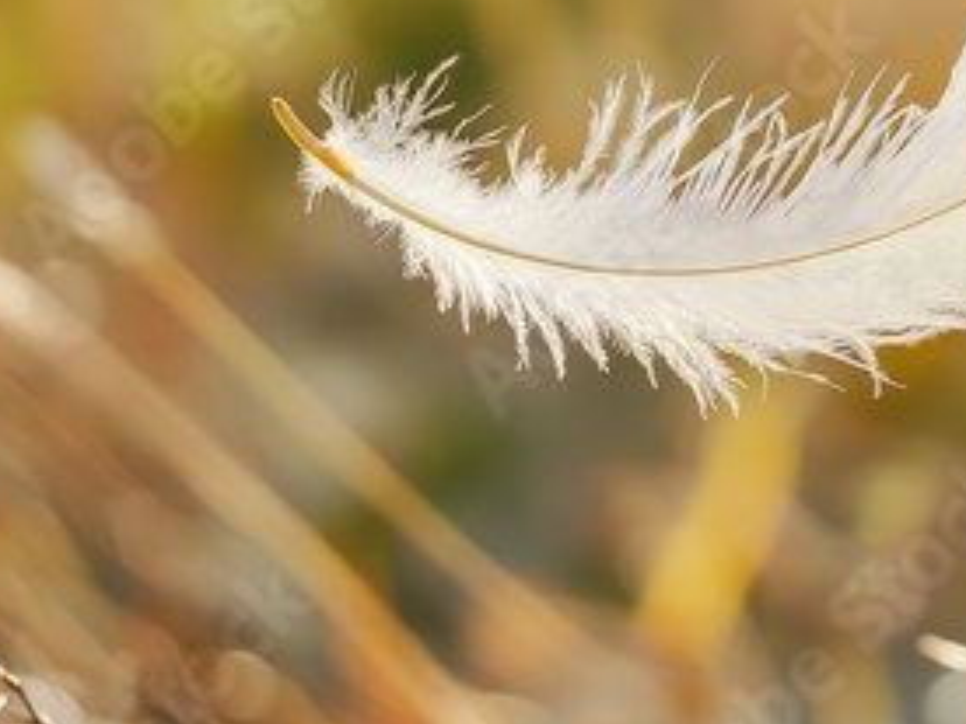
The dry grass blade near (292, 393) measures 0.2 inches across.
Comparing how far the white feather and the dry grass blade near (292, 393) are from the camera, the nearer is the white feather.
